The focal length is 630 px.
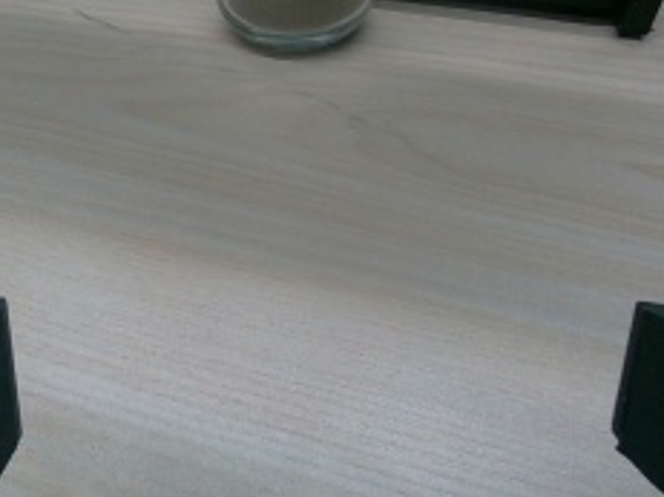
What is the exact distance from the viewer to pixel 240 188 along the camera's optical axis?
6.68 inches

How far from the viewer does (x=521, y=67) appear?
215 mm

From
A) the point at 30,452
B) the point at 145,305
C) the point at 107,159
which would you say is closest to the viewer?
the point at 30,452

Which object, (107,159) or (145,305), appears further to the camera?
(107,159)

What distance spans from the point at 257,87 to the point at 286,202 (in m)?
0.05

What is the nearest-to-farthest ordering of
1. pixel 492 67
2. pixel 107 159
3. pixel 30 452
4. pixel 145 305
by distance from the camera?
pixel 30 452 < pixel 145 305 < pixel 107 159 < pixel 492 67

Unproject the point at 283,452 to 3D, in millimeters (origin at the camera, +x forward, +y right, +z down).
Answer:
(119, -10, 39)

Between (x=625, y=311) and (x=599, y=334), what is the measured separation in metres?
0.01

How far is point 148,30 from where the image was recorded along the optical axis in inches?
8.81

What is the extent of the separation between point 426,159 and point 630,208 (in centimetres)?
5.3

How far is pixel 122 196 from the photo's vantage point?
0.17 m

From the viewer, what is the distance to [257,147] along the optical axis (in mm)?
182

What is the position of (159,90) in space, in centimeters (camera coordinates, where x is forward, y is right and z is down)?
(19.9, -5.6, -5.1)

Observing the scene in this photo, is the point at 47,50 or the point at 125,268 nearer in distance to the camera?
the point at 125,268

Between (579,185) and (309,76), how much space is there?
0.291 feet

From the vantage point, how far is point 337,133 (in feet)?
0.62

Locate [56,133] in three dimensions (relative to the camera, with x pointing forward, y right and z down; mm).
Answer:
(182, -84, -35)

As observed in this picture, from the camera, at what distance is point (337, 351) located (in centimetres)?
13.6

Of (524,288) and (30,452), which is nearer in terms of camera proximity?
(30,452)

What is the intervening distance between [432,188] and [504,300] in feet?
0.13

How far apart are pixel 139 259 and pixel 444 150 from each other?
0.300 feet

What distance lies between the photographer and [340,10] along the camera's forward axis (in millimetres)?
207

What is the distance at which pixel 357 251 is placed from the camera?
157 millimetres
